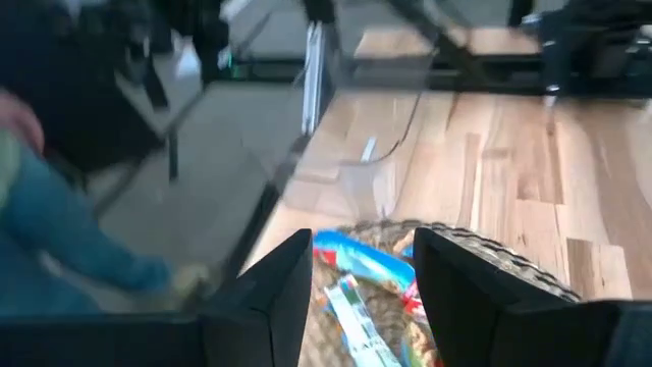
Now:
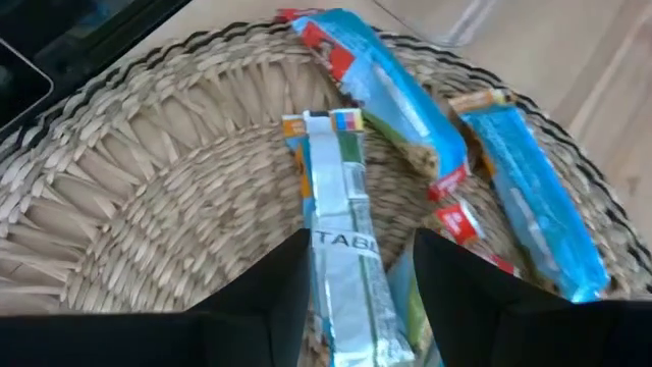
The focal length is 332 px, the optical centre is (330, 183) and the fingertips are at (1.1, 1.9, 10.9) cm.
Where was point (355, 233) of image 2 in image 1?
[369, 340]
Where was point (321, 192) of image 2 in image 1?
[346, 327]
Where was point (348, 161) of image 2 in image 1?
[354, 305]
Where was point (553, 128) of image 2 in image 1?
[460, 232]
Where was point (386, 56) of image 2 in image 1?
[350, 244]
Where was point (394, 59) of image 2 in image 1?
[356, 243]
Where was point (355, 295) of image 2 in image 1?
out of view
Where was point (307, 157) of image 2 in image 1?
[334, 313]
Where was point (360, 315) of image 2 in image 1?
out of view
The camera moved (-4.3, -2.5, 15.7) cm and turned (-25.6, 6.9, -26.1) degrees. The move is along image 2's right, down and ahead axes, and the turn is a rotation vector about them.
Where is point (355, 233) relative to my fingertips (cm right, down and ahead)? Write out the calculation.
Match in image 1: (369, 340)
Lens distortion: small
Corrected for the turn = (369, 340) rotated by (25.6, -6.9, 26.1) degrees = (293, 178)
Shift in x = 293 − 355 = -62 px
Pixels from centre = 293 − 330 = -37 px
Depth = (focal length × move right − pixels from centre × move ahead) ÷ shift = (332 × (-4.3) − (-37) × 15.7) ÷ (-62) = (-1427.6 − (-580.9)) ÷ (-62) = -846.7 ÷ (-62) = 13.7 cm
Right of the camera = (x − centre x) × depth ÷ focal length = (355 − 330) × 13.7 ÷ 332 = 1.0 cm
Down from the camera = (y − centre y) × depth ÷ focal length = (233 − 183) × 13.7 ÷ 332 = 2.1 cm
From the fingertips = (right, down, depth) − fingertips = (1.0, 2.1, 13.7) − (1.1, 1.9, 10.9) = (-0.1, 0.2, 2.8) cm
Between the fingers? no
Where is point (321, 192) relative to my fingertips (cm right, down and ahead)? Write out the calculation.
Match in image 1: (346, 327)
Lens distortion: small
Corrected for the turn = (346, 327) rotated by (25.6, -6.9, 26.1) degrees = (279, 160)
Shift in x = 279 − 321 = -42 px
Pixels from centre = 279 − 330 = -51 px
Depth = (focal length × move right − pixels from centre × move ahead) ÷ shift = (332 × (-4.3) − (-51) × 15.7) ÷ (-42) = (-1427.6 − (-800.7)) ÷ (-42) = -626.9 ÷ (-42) = 14.9 cm
Right of the camera = (x − centre x) × depth ÷ focal length = (321 − 330) × 14.9 ÷ 332 = -0.4 cm
Down from the camera = (y − centre y) × depth ÷ focal length = (192 − 183) × 14.9 ÷ 332 = 0.4 cm
From the fingertips = (right, down, depth) − fingertips = (-0.4, 0.4, 14.9) − (1.1, 1.9, 10.9) = (-1.5, -1.5, 4.0) cm
Between the fingers? no
